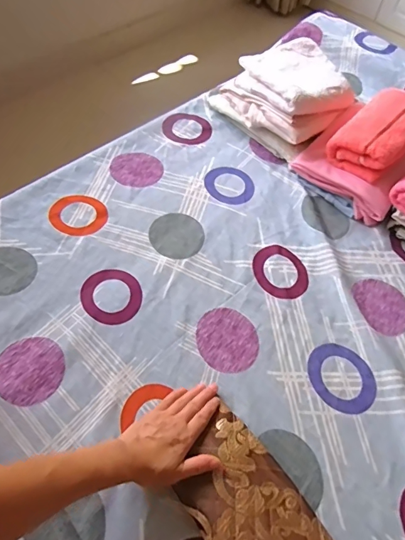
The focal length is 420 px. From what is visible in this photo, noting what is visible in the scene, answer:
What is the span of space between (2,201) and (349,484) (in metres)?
0.656

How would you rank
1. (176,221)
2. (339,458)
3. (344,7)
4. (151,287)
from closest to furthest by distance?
(339,458) → (151,287) → (176,221) → (344,7)

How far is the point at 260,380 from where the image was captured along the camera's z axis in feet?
1.956

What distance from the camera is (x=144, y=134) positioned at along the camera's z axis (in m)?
0.817

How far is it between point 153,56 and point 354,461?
1690 millimetres

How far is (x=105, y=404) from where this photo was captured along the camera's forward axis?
0.557 m

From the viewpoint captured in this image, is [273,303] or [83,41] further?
[83,41]

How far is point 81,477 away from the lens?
0.415m

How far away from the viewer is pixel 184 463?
0.498 meters

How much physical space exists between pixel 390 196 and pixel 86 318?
20.67 inches

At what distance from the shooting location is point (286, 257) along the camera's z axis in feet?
2.322

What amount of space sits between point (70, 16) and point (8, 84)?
346 mm

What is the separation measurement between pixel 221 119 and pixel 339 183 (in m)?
0.282

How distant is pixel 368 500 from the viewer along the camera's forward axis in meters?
0.542

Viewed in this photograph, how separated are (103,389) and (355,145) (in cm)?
55.1

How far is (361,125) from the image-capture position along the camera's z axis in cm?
71.6

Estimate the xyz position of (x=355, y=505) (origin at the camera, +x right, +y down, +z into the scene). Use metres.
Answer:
(0.177, 0.275, 0.538)

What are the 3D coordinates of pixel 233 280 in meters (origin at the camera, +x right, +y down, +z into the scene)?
(0.047, 0.015, 0.671)

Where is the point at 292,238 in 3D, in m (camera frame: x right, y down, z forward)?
(0.151, -0.055, 0.733)

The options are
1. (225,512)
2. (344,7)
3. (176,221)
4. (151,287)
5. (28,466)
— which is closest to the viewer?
(28,466)

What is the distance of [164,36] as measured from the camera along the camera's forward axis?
67.50 inches

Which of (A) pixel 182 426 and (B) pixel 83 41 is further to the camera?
(B) pixel 83 41
